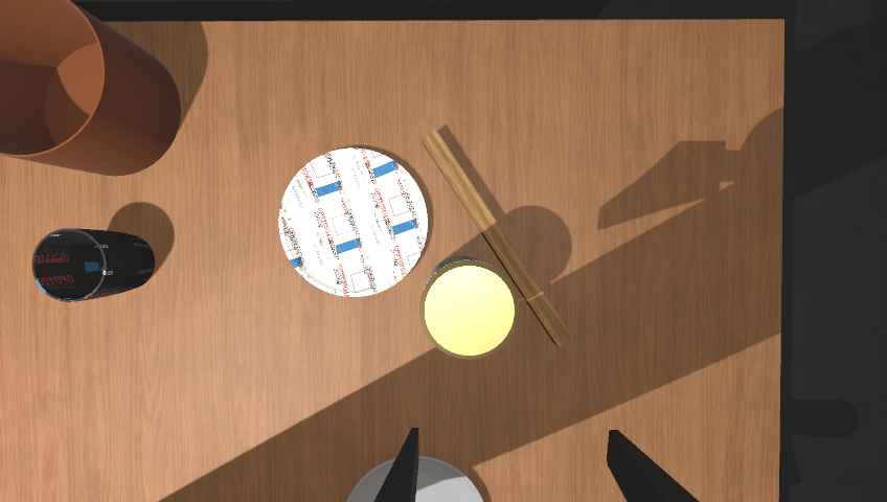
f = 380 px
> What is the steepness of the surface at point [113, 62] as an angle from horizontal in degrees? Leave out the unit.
90
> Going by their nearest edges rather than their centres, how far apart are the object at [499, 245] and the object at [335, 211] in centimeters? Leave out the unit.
3
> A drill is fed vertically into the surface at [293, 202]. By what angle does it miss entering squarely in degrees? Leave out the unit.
24
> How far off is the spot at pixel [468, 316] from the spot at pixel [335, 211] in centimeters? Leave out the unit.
19
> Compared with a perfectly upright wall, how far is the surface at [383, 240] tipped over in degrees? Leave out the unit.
90
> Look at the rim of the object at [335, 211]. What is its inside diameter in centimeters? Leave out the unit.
14
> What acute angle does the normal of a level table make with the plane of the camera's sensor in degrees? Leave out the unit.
89
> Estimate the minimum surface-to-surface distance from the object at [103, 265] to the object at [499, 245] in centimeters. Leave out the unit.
29
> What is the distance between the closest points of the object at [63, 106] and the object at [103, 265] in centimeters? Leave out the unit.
5
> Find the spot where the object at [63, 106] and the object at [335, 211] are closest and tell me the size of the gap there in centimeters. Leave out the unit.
13
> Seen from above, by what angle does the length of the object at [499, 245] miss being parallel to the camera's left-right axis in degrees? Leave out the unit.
56
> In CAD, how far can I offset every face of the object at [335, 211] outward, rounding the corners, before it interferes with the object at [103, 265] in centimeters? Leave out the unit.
13
